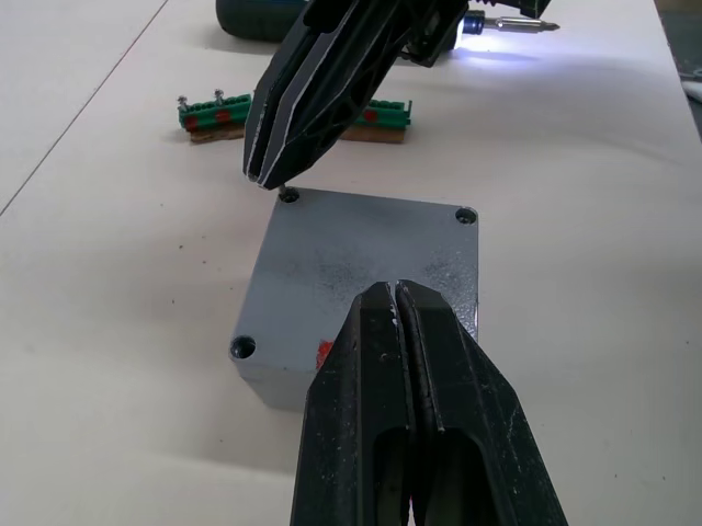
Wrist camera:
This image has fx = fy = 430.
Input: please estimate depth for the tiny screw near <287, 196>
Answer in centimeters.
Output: Depth: 16.4 centimeters.
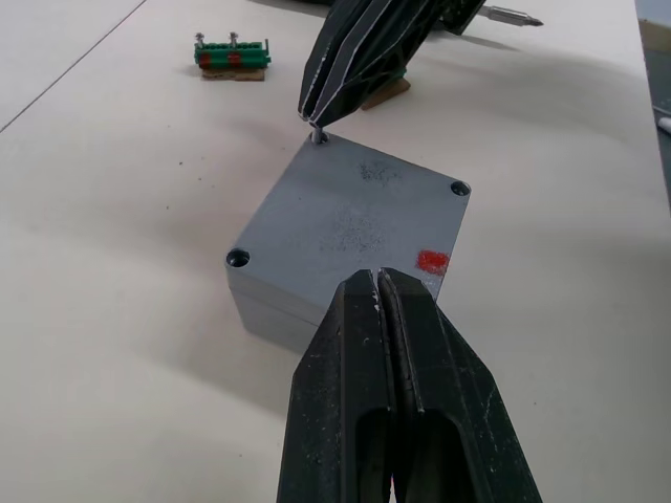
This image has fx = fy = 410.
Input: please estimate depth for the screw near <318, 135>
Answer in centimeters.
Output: Depth: 16.7 centimeters.
